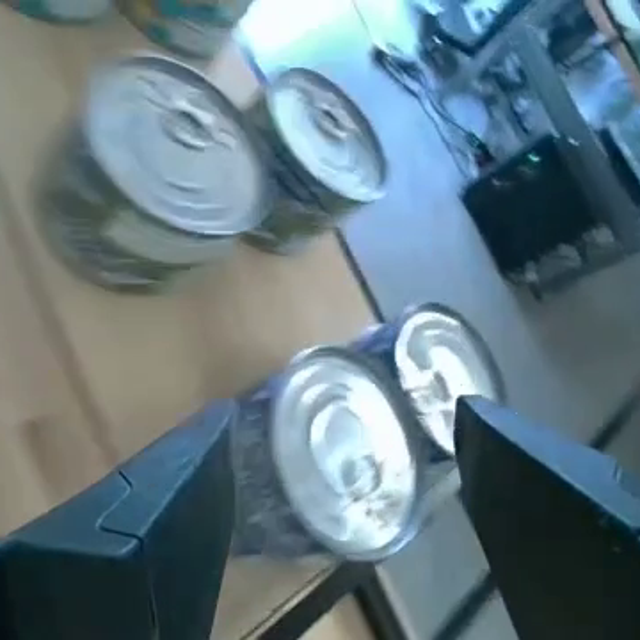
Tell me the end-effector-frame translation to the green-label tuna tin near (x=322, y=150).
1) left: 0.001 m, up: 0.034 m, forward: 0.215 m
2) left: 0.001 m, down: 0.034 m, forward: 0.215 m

1

